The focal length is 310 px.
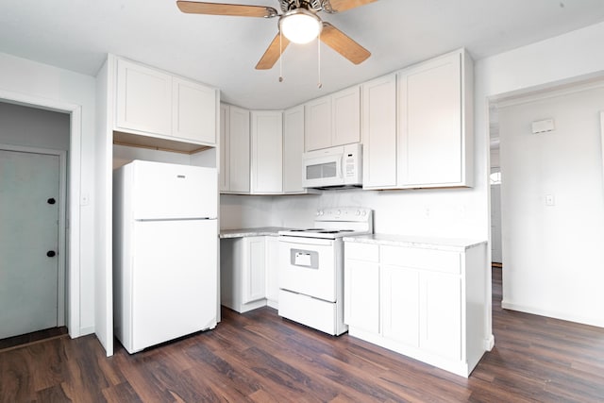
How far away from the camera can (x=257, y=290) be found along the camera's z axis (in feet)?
11.5

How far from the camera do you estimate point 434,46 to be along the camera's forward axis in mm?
2422

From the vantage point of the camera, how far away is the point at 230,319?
10.7ft

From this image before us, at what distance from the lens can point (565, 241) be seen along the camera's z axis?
3256 millimetres

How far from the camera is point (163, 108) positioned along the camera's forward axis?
2.78 m

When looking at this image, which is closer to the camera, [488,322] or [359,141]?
[488,322]

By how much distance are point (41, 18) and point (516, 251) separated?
4732 mm

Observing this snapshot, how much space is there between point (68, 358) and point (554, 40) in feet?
14.3

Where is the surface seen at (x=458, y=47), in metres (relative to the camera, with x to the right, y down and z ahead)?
(1.21, -1.19, 2.44)

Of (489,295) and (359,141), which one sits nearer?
(489,295)

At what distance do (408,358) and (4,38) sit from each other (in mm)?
3763

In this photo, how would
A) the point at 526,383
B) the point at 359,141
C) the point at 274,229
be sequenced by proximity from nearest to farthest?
the point at 526,383 → the point at 359,141 → the point at 274,229

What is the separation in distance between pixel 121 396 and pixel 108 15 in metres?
2.39

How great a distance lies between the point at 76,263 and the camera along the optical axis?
2.79 m

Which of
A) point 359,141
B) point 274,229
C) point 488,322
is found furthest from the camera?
point 274,229

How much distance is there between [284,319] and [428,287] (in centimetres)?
159

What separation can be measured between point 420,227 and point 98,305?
2.98m

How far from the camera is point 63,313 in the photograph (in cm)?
317

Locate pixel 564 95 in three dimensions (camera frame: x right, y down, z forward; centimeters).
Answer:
(274, -110, 328)

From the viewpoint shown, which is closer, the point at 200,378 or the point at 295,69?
the point at 200,378

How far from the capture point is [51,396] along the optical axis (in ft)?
6.34

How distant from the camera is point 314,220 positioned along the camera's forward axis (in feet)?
12.7

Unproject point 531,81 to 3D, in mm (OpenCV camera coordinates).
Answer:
(1748, -912, 2393)
